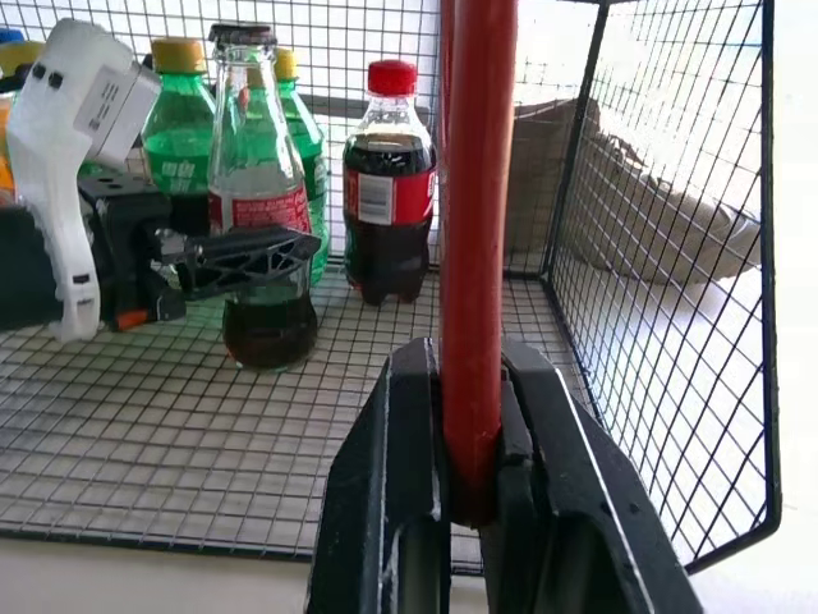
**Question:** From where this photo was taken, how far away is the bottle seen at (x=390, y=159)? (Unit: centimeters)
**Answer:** 30.7 cm

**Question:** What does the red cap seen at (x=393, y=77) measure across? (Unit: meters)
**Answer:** 0.028 m

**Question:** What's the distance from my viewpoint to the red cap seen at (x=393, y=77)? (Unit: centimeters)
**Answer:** 29.8 cm

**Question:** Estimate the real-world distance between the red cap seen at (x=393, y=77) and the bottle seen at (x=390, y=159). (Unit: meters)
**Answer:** 0.047 m

